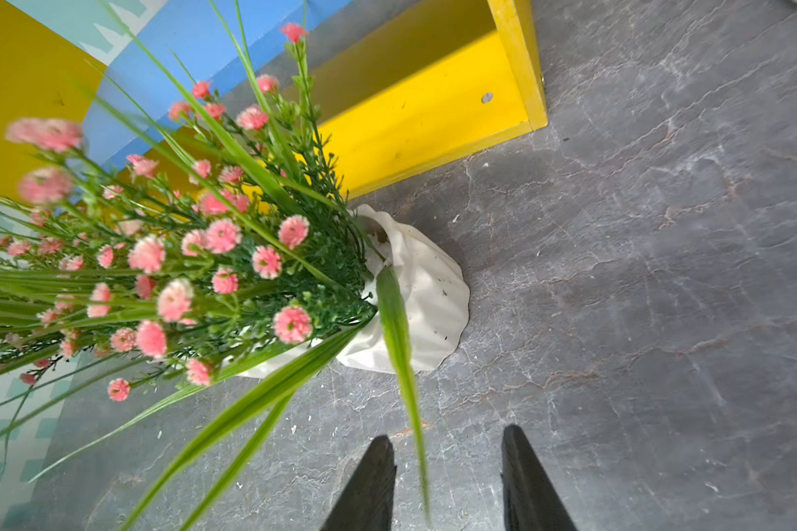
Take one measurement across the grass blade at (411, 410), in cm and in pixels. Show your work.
Physical size: about 13.6 cm
Edges: (383, 269), (428, 490)
Apparent size = sqrt((428 - 383)^2 + (490 - 269)^2) = 226 px
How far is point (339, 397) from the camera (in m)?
0.265
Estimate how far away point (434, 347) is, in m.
0.205
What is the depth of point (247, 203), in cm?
11.8
